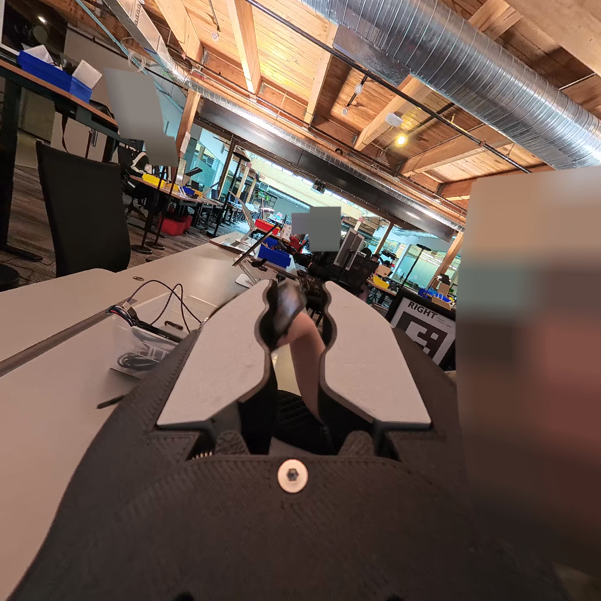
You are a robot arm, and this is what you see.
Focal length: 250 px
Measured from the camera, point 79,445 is 12.4 inches away.
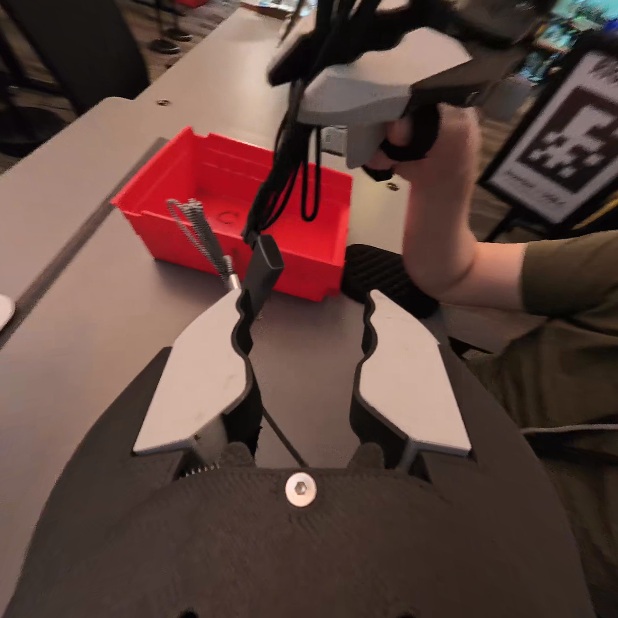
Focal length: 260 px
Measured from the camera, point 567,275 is 12.7 inches away.
